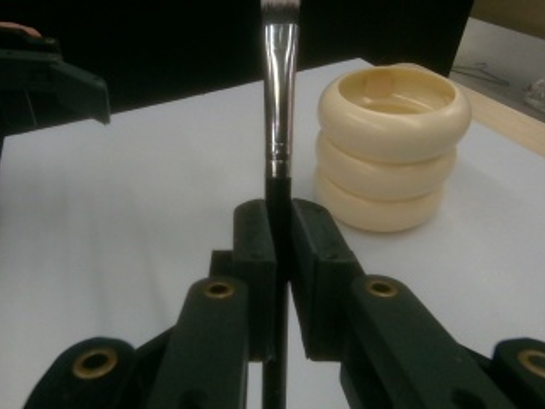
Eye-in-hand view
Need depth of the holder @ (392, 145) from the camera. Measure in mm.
The depth is 239 mm.
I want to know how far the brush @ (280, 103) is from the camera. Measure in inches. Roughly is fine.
Estimated at 3 in.
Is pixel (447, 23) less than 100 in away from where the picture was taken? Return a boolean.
true
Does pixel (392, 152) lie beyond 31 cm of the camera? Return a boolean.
false
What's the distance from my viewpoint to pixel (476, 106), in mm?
Roughly 497 mm.
